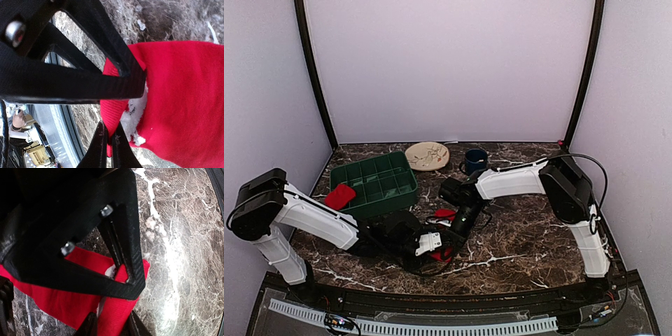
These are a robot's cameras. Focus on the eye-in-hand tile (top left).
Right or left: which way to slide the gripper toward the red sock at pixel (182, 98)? Confirmed: right.
